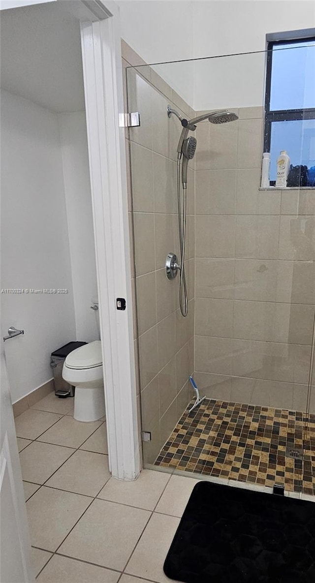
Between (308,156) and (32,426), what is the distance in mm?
2380

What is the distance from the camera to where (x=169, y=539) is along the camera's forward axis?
63.7 inches

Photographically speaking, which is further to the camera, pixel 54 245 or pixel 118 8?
pixel 54 245

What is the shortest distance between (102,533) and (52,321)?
1.66 metres

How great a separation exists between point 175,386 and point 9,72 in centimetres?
208

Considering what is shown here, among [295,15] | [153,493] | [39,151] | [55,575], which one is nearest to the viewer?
[55,575]

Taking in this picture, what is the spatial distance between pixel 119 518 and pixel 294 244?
1773mm

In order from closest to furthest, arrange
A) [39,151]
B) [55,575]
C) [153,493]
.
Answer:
[55,575]
[153,493]
[39,151]

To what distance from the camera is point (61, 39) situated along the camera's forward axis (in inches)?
69.1

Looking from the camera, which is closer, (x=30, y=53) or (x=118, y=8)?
(x=118, y=8)

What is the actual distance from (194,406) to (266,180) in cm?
157

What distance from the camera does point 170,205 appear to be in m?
2.20

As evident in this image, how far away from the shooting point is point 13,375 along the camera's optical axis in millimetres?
2615

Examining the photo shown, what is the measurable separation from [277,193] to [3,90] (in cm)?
182

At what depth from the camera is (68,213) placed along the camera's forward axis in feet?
10.2

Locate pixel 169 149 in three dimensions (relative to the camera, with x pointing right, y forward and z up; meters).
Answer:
(0.07, 2.14, 0.79)

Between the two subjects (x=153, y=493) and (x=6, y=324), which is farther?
(x=6, y=324)

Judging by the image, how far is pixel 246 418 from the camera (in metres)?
2.53

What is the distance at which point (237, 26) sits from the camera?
2.46 metres

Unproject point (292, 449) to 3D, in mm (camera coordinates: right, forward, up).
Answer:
(760, 2164, -889)

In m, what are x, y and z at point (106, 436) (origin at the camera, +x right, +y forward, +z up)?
(-0.31, 2.38, -0.89)

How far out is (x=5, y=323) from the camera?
2.54 metres

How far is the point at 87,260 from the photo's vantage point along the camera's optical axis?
313 cm
